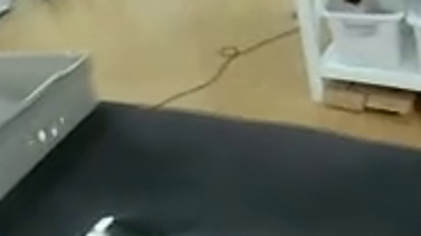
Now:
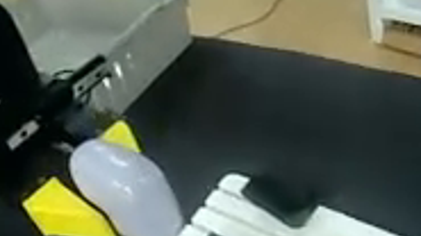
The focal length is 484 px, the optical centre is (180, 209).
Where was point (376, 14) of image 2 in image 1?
[315, 74]
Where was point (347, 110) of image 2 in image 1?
[216, 157]
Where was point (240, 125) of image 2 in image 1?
[120, 177]
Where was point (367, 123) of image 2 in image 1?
[232, 168]
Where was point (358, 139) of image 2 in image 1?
[221, 183]
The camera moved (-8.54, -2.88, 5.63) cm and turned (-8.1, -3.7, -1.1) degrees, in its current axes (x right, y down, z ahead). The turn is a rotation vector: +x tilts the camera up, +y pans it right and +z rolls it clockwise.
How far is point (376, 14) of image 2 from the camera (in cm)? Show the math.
In image 1: (315, 74)
Lens distortion: too large to triangulate
Depth ≈ 157.9 cm
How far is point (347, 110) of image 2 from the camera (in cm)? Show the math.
In image 1: (216, 157)
Lens distortion: too large to triangulate
Depth ≈ 42.8 cm
